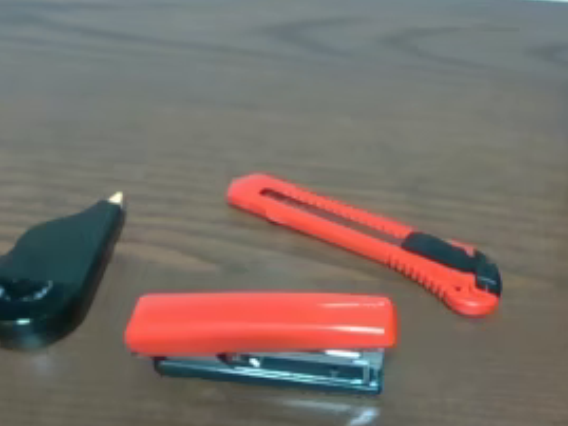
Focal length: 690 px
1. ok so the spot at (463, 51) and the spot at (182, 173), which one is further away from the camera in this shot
Farther: the spot at (463, 51)
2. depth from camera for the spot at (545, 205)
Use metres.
Somewhere near 0.37 metres.
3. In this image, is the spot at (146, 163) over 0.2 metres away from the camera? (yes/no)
Yes.
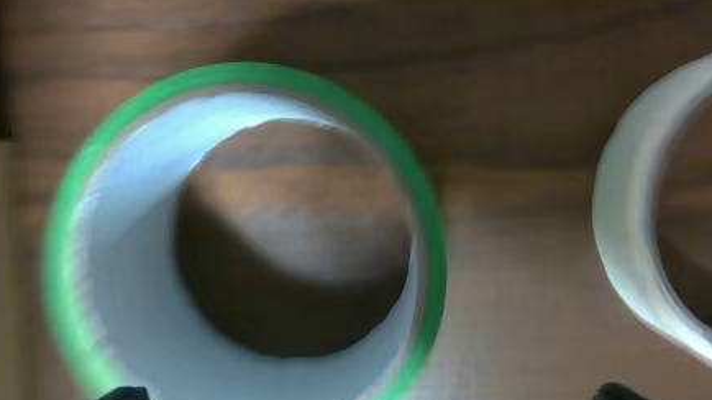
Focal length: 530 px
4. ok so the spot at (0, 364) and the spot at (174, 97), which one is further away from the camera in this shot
Farther: the spot at (0, 364)
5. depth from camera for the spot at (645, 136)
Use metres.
Somewhere near 0.14 metres.
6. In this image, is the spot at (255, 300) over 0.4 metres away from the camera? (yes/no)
No.
